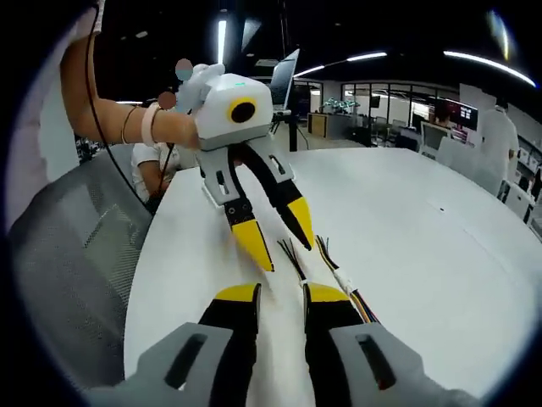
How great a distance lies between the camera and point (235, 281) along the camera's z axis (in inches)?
7.21

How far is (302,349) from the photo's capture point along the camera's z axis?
4.56 inches

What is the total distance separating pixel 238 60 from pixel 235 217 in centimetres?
587.0

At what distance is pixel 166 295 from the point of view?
0.517ft

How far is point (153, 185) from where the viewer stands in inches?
25.42

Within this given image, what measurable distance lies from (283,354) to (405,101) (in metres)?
5.948

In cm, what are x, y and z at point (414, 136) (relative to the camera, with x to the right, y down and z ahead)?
(320.9, -160.5, 301.5)

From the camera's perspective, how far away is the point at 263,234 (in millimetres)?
252

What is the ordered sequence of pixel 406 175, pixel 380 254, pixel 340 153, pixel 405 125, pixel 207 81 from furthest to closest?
pixel 405 125 > pixel 340 153 > pixel 406 175 > pixel 380 254 > pixel 207 81

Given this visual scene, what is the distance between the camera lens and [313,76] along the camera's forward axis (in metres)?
5.247

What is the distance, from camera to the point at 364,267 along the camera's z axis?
18.9 centimetres

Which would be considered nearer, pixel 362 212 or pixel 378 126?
pixel 362 212

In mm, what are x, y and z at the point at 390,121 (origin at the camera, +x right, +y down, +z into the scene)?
(3473, -2565, 4193)

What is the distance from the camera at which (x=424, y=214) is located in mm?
269

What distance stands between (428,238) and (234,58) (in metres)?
5.776

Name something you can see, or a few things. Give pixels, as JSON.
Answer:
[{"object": "cables", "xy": [339, 275]}]

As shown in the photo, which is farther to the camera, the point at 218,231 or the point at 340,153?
the point at 340,153

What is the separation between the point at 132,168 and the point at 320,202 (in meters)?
0.851
